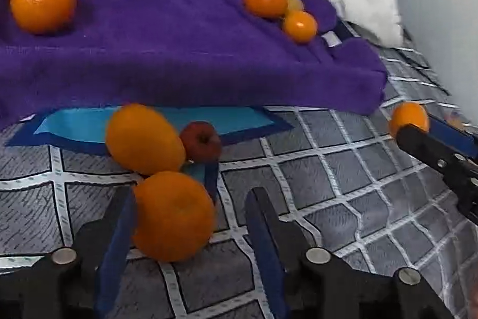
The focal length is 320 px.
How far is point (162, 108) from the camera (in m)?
0.185
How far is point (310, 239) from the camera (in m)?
0.166
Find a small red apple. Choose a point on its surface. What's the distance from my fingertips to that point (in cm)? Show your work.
Where the fingertips would meet: pixel (191, 197), depth ≈ 13.1 cm
Small red apple: pixel (202, 141), depth ≈ 16.4 cm
Ahead = object depth − fingertip depth = 16.4 − 13.1 = 3.3 cm
Right of the fingertips ≈ 0.6 cm
Down from the fingertips ≈ -2.1 cm
Total distance = √(ahead² + right² + down²) = √(3.3² + 0.6² + (-2.1)²) = 4.0 cm
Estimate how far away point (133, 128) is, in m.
0.145
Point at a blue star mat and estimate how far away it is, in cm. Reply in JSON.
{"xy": [72, 131], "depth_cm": 15.8}
